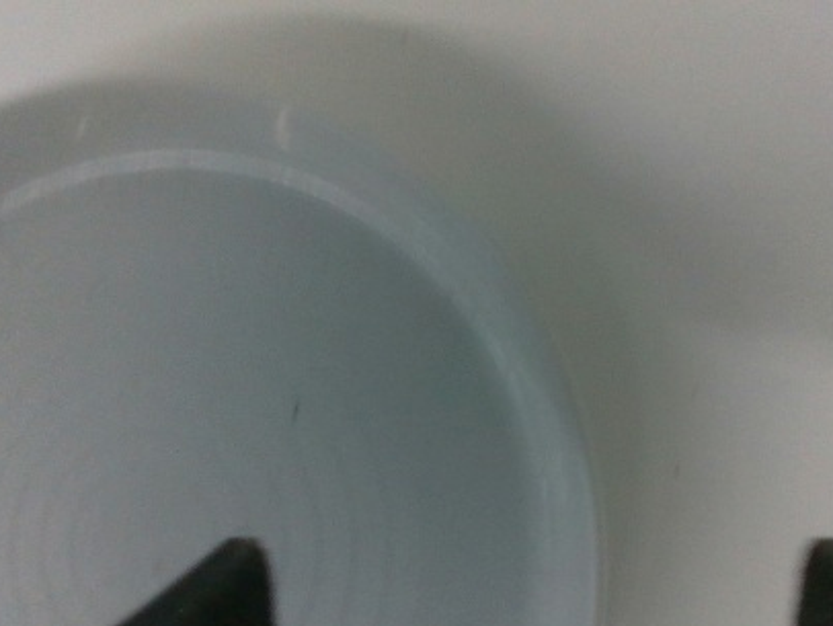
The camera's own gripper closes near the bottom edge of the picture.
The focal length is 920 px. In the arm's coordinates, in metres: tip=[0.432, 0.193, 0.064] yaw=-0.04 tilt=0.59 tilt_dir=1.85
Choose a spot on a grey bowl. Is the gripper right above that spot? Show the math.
Grey bowl: pixel (173, 429)
Going straight down, the gripper lands at: (566, 607)
Offset right in the image ≈ -0.078 m
Offset up in the image ≈ 0.034 m
Image right, in the arm's axes = (cos(yaw), sin(yaw)) = (cos(-0.04), sin(-0.04)) = (0.999, -0.040)
Image up, in the arm's axes = (-sin(yaw), cos(yaw)) = (0.040, 0.999)
Move = offset right × image right + offset up × image up = -0.078 × (0.999, -0.040) + 0.034 × (0.040, 0.999) = (-0.077, 0.037) m
New position = tip + move = (0.432, 0.193) + (-0.077, 0.037) = (0.355, 0.230) m
Length of the move = √((-0.077)² + 0.037²) = 0.085 m
Lined up (within 0.02 m)? 0.085 ≥ 0.02, so no
